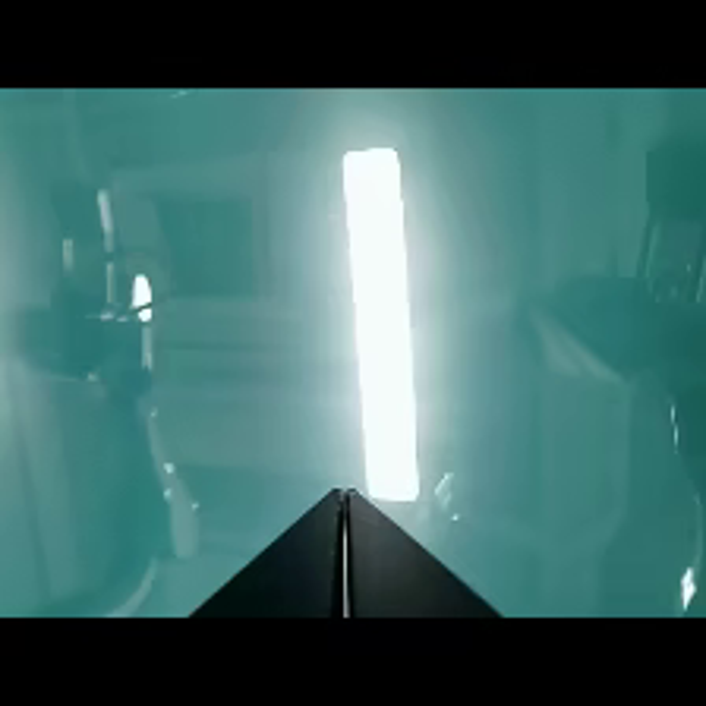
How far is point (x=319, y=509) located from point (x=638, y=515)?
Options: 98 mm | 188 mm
188 mm
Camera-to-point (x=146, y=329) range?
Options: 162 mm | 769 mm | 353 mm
353 mm
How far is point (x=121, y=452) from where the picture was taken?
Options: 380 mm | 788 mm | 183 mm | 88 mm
380 mm
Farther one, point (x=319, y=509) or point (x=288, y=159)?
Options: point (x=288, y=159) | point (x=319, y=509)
point (x=288, y=159)
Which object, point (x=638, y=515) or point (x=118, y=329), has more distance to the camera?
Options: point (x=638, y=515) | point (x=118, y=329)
point (x=118, y=329)
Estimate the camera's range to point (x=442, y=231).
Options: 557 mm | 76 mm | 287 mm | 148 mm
287 mm
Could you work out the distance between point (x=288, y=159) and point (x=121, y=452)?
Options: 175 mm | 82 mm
175 mm
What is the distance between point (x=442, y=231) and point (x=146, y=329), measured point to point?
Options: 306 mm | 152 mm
152 mm
